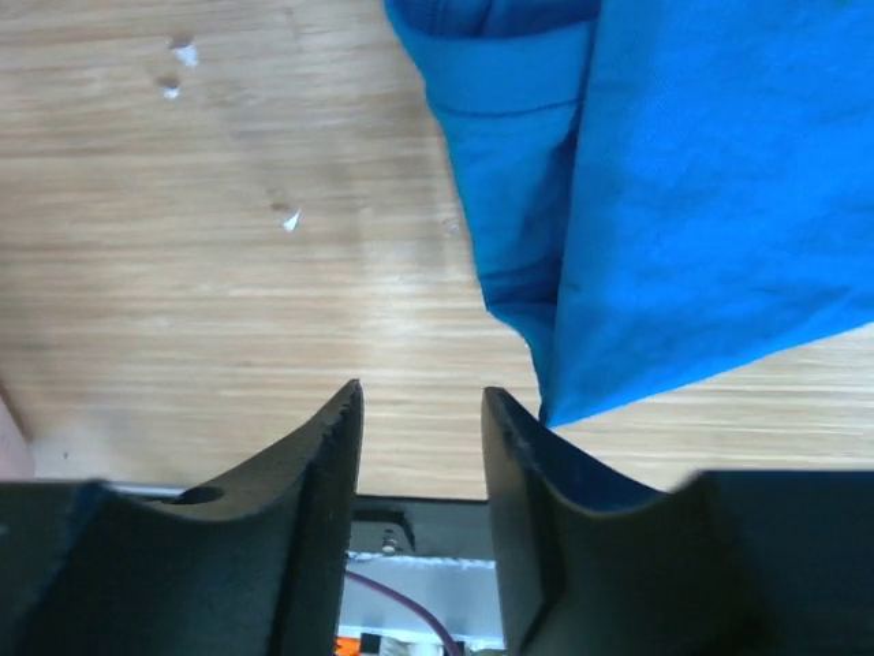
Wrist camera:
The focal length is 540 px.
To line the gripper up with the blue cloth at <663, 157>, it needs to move 5.1 centimeters right.
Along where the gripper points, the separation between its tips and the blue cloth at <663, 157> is 1.9 centimeters.
